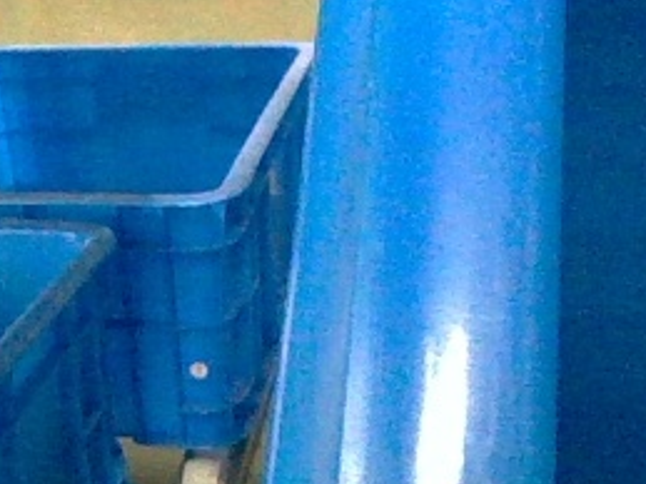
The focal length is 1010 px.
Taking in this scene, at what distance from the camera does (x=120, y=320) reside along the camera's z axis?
1.860ft

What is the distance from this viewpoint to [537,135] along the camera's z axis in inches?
3.26

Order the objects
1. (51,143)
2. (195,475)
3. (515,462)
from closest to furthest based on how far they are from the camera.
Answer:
(515,462)
(195,475)
(51,143)

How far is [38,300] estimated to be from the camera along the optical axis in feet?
1.400

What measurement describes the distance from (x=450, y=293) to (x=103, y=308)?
0.426m

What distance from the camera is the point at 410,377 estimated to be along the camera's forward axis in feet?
0.245

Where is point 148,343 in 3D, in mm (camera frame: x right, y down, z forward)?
(-100, 58, 572)

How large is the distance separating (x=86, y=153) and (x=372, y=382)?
93.1 centimetres

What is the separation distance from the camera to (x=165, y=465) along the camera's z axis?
62.4 centimetres

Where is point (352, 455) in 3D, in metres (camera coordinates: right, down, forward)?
(0.002, 0.016, 0.072)

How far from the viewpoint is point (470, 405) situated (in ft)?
0.242

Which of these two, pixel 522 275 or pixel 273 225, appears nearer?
pixel 522 275

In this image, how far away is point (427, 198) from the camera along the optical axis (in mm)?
81

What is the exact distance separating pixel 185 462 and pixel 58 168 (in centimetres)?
46.7

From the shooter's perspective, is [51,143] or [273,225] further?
[51,143]

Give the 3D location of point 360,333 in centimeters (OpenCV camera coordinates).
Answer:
(0.3, 0.7, 7.7)

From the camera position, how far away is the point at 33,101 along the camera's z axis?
95.9cm

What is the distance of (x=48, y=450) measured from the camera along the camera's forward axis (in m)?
0.435

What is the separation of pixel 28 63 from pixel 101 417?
1.808 ft

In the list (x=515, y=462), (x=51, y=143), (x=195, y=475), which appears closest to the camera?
(x=515, y=462)

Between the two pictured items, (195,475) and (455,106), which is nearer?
(455,106)

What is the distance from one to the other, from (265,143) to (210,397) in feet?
0.530
